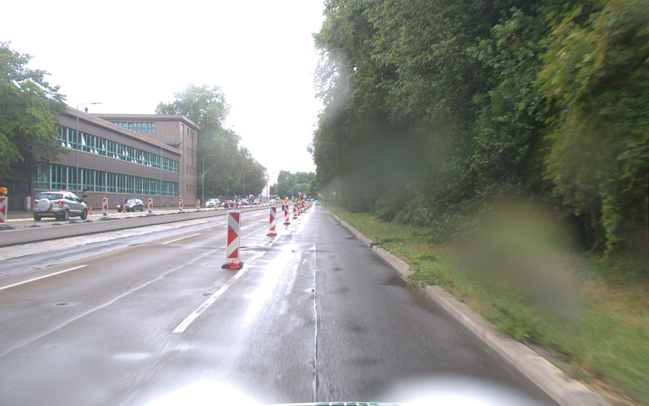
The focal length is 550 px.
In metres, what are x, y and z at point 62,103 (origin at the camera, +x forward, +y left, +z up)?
(49.58, 24.29, 8.33)

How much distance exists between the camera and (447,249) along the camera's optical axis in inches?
594

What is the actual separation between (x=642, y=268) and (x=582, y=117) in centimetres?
418

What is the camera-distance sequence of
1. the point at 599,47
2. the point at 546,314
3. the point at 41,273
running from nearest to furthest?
the point at 546,314, the point at 599,47, the point at 41,273

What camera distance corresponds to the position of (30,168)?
50.9 meters

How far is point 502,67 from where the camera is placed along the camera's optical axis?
1332 cm

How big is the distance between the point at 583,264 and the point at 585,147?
425 centimetres

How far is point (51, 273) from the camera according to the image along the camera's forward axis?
35.7ft

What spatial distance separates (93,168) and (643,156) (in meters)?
66.3

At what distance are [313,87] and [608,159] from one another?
59277mm

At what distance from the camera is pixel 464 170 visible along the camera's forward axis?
47.2 ft

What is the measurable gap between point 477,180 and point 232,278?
7.64 metres

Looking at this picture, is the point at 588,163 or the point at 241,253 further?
the point at 241,253

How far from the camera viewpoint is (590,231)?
541 inches

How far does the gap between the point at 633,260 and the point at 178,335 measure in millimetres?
9918

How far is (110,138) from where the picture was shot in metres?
69.9

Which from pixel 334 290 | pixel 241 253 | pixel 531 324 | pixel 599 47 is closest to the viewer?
pixel 531 324

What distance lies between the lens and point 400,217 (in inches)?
1118

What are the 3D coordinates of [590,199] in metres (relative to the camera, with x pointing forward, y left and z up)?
(9.44, -4.51, 0.00)

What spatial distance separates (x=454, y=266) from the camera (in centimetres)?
1129

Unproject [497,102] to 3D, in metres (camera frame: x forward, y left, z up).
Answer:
(13.74, -4.22, 2.33)

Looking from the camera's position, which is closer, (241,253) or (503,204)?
(241,253)

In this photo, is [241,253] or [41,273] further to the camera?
[241,253]
